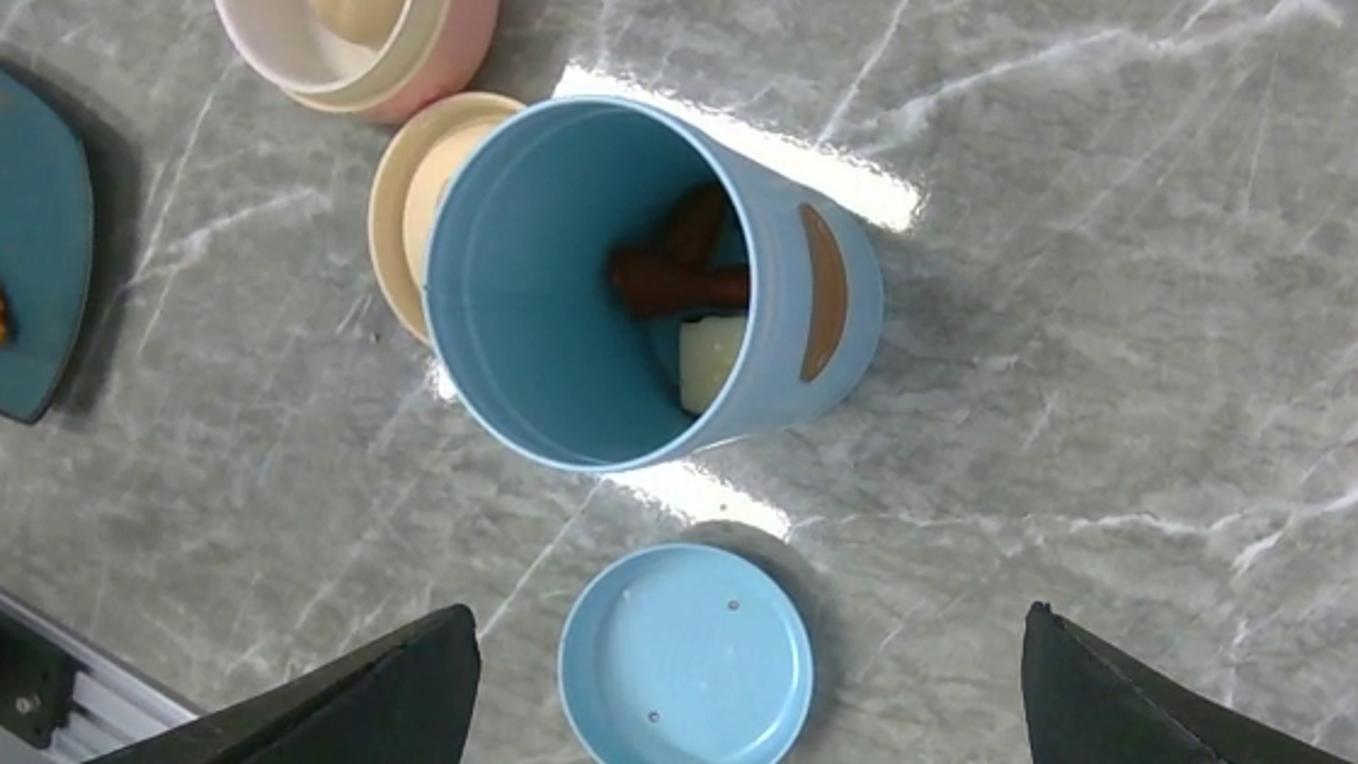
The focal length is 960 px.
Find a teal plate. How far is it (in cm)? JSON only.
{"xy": [40, 212], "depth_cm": 51.3}
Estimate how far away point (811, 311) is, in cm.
29.2
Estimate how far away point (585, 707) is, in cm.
42.8
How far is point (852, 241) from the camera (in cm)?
35.7
